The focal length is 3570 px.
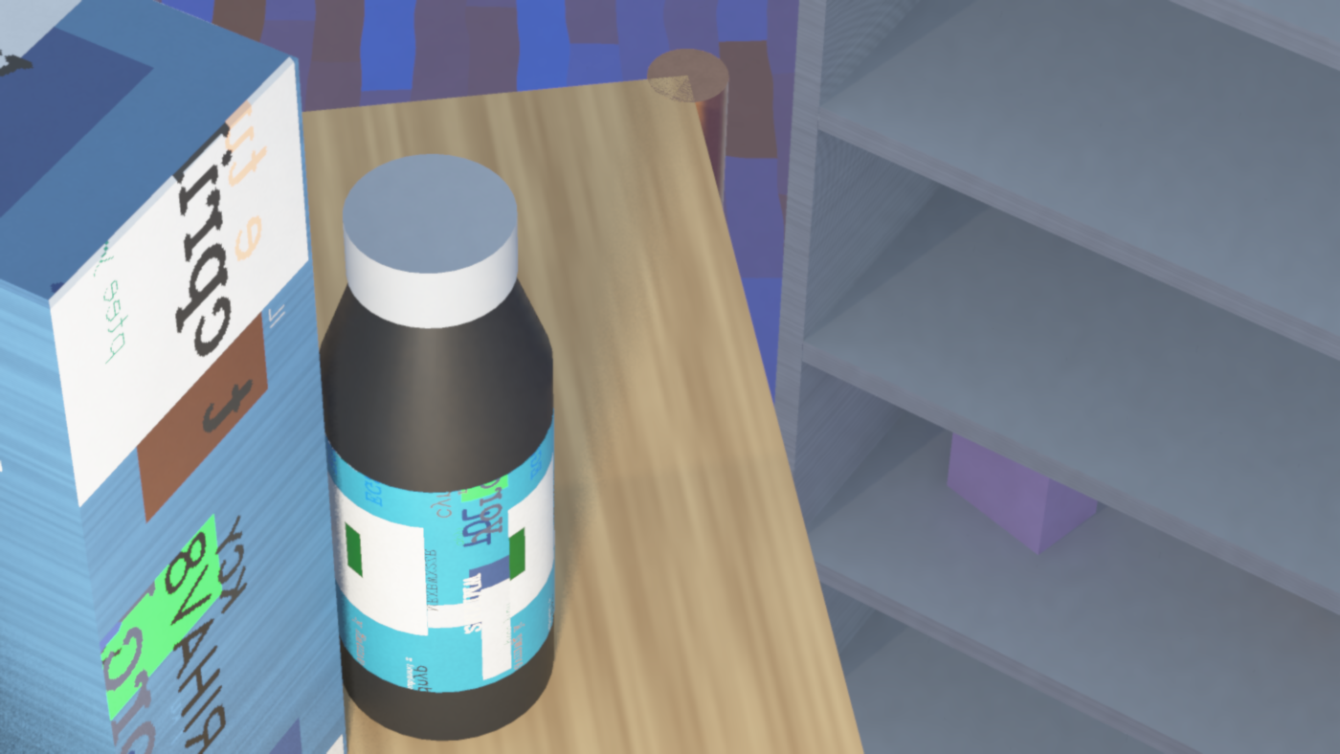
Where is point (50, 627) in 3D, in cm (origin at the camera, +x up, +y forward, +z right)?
(-4.0, 57.3, -9.9)

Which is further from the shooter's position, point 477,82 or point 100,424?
point 477,82

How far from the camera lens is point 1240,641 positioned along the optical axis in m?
2.04

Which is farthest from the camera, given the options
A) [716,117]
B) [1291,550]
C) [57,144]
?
[1291,550]

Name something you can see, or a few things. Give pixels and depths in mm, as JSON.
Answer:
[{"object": "bottle", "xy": [439, 454], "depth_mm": 626}]

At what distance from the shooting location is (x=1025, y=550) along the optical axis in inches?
81.96

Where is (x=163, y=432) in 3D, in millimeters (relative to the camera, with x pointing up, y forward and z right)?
(-9, 561, -80)

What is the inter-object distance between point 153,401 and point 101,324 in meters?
0.03

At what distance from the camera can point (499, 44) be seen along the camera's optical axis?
2671mm

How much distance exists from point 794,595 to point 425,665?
84 mm

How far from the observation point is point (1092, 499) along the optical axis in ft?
6.86

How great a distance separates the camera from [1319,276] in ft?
5.75

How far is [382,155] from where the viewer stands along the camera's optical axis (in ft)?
2.62

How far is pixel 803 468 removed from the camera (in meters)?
2.04

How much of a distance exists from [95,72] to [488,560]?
5.52 inches

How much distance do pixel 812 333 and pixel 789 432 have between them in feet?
0.25

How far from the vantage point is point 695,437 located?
2.431 feet

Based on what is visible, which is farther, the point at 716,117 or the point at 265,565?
the point at 716,117
